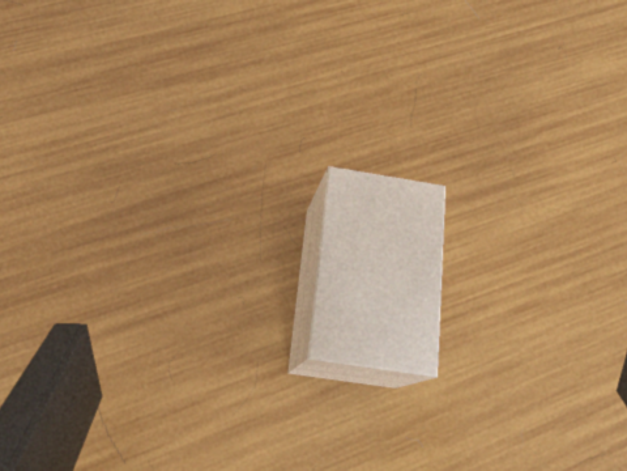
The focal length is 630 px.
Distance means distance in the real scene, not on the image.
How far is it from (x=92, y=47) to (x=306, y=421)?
13.2 cm

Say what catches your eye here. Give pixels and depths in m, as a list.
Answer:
- block [370, 280]: 0.154 m

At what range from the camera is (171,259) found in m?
0.18

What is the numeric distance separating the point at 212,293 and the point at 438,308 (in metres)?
0.07

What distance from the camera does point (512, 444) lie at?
183 millimetres

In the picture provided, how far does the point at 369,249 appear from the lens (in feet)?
0.51

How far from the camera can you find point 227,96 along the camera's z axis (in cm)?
20.1

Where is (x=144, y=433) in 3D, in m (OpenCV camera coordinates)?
(-0.045, 0.053, 0.167)

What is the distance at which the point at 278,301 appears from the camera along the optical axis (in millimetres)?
184

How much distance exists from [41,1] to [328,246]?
0.13m

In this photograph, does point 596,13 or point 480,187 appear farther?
point 596,13

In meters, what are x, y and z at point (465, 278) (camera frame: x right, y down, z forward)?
(0.047, 0.013, 0.196)

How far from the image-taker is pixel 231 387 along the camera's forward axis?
0.572 ft

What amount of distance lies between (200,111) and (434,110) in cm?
7.7

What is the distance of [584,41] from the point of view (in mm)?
233

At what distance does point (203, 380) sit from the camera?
0.17 meters
